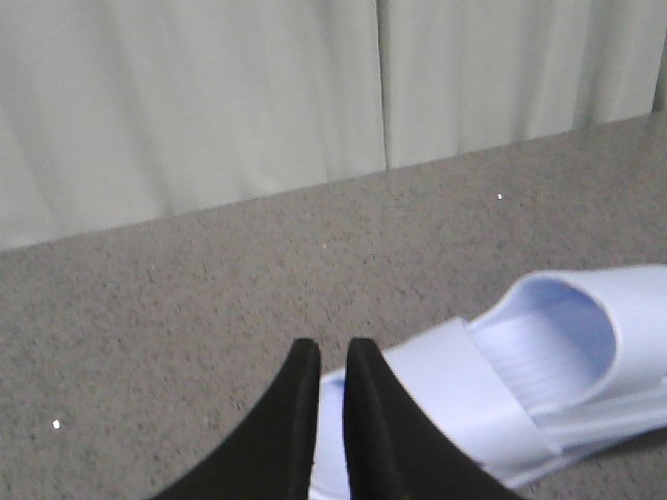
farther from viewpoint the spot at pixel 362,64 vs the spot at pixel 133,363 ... the spot at pixel 362,64
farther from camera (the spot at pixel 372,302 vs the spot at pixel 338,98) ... the spot at pixel 338,98
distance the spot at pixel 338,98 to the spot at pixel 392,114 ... 7cm
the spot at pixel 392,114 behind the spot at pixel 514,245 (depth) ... 11cm
